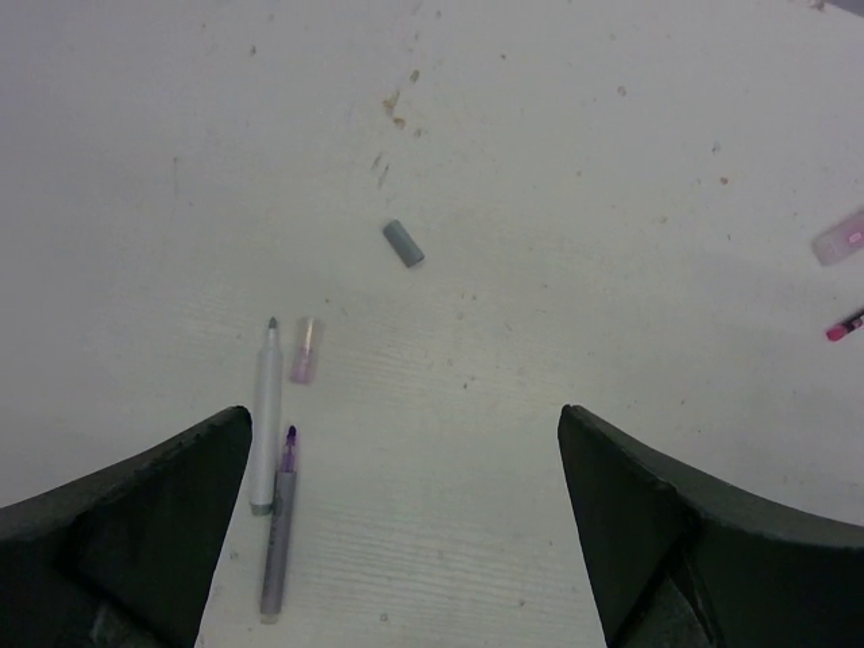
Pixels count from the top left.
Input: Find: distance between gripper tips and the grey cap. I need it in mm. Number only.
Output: 202
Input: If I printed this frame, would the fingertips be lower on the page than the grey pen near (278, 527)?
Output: no
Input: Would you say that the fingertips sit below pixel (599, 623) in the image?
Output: no
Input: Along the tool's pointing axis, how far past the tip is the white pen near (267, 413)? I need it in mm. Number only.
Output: 85
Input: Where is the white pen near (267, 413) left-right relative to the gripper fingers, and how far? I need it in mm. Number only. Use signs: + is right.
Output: -91
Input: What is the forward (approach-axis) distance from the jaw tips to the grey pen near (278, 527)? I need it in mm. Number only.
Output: 32
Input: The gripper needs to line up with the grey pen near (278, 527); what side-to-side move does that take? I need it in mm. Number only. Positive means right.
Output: -82
